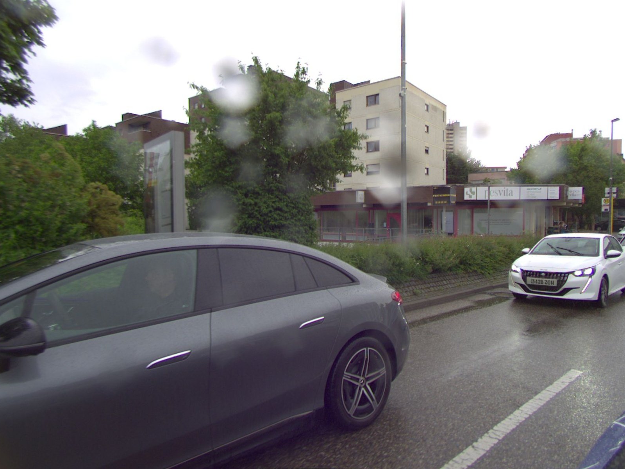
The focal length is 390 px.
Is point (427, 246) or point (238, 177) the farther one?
point (427, 246)

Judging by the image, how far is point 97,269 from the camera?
2043 mm

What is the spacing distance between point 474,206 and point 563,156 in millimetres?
28378

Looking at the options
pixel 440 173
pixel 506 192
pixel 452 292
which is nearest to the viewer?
pixel 452 292

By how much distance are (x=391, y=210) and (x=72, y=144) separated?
3383 centimetres

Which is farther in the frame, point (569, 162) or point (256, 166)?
point (569, 162)

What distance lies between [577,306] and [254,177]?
22.9 ft

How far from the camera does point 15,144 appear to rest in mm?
51617

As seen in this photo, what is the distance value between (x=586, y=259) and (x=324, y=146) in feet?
18.6

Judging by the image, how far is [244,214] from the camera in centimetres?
815

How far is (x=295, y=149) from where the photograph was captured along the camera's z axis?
953 cm

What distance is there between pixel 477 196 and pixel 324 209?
499 inches

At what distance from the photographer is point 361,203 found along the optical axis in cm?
3071

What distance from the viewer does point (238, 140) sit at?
26.6ft

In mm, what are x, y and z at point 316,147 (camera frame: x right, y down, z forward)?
(71, -1722, 7962)

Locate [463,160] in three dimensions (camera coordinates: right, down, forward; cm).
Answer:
(2753, -1309, 7042)

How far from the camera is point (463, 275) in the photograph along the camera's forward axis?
33.1 feet

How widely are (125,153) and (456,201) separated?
32750mm

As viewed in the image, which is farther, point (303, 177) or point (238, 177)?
point (303, 177)

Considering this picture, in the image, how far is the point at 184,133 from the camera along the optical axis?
19.5ft

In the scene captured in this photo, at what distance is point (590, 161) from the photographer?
4402cm

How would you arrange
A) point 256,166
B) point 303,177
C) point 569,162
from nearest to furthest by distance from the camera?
point 256,166 < point 303,177 < point 569,162

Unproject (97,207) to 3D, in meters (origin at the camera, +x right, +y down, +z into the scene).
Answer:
(-4.03, -0.49, 7.28)
